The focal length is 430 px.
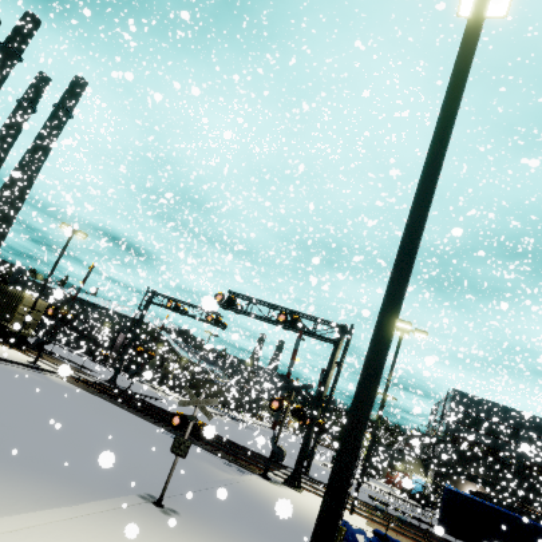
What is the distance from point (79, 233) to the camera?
3140 centimetres

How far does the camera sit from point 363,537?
17.5m

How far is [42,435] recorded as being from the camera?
12670mm

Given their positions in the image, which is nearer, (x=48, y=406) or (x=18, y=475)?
(x=18, y=475)

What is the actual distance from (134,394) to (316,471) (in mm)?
16935

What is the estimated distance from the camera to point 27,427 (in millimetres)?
12818

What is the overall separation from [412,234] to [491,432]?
63714 millimetres

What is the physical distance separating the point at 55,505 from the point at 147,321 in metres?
59.7

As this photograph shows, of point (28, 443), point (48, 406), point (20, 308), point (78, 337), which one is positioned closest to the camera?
point (28, 443)

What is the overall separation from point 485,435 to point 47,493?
6110cm

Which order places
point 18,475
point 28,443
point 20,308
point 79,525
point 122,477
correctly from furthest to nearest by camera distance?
point 20,308, point 122,477, point 28,443, point 18,475, point 79,525

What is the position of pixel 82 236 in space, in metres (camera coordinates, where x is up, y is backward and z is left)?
(2.71, -31.94, 14.80)

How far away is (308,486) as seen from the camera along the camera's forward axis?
2517 cm

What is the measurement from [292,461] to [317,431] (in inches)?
775

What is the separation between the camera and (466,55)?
511 cm

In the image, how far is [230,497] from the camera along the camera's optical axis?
1435 cm

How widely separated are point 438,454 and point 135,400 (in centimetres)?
4418

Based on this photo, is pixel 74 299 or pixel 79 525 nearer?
pixel 79 525

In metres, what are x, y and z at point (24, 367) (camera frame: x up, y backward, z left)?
(-5.90, -24.84, 15.13)

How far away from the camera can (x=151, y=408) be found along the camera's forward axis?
31.1 m

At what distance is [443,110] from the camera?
16.1ft

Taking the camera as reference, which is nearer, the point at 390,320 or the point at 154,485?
the point at 390,320

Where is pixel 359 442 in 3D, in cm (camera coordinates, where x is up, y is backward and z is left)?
(-148, -383, -74)
